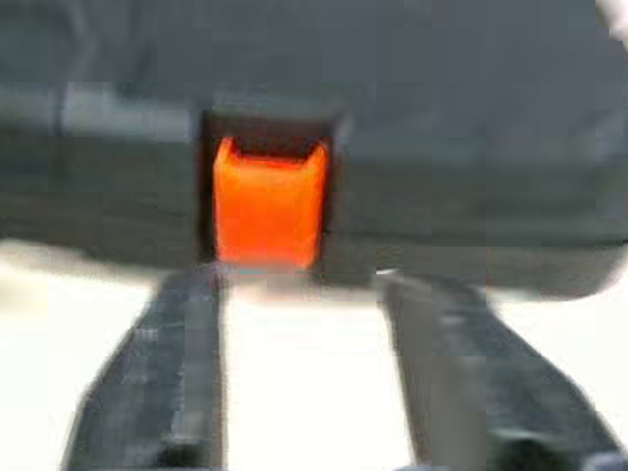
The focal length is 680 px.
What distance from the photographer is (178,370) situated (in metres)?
0.073

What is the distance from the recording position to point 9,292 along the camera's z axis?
19.6cm

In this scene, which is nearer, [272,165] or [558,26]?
[272,165]

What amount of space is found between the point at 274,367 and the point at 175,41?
97mm

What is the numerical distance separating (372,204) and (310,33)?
0.063 metres

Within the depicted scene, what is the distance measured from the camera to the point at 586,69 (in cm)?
20.6

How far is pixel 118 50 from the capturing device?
0.623ft

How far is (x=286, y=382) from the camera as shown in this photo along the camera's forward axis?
7.08 inches

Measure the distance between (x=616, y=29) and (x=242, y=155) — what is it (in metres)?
0.138

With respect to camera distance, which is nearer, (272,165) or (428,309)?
(428,309)

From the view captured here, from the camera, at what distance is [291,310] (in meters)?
0.199

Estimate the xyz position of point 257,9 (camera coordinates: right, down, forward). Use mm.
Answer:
(-18, -72, 219)

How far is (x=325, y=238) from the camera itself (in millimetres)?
186

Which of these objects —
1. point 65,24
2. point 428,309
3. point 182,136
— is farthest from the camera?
point 65,24

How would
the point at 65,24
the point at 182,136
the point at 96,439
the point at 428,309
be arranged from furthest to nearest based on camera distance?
1. the point at 65,24
2. the point at 182,136
3. the point at 428,309
4. the point at 96,439

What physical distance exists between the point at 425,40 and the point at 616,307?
10.0cm

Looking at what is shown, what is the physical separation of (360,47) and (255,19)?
0.035 meters

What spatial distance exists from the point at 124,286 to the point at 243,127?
6.6 centimetres

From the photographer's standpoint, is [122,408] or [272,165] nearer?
[122,408]

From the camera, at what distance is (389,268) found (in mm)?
193

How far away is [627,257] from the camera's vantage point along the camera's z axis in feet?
0.650

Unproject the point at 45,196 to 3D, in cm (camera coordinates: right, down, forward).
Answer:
(-7.3, -1.1, 18.1)

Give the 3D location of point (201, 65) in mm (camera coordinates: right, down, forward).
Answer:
(-31, -46, 186)
